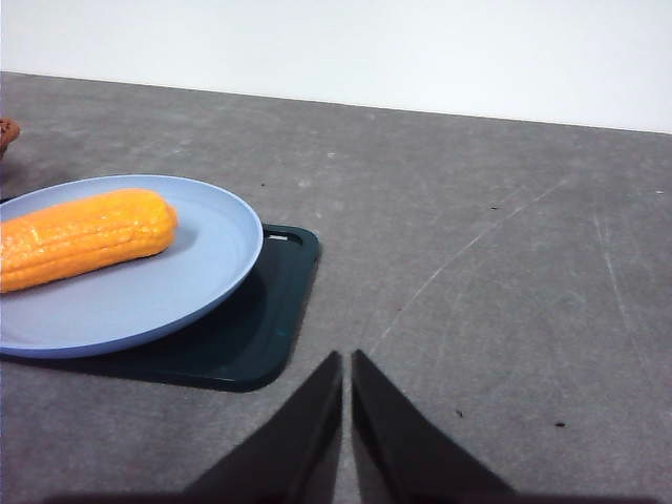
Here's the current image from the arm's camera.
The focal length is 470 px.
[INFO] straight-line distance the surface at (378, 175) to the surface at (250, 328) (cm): 26.6
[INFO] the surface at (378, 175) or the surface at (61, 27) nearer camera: surface at (378, 175)
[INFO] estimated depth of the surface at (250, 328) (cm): 29.7
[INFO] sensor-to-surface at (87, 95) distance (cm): 67.3
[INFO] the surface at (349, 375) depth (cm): 27.3
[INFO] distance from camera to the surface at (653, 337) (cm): 31.7
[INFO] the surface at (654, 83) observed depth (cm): 64.6
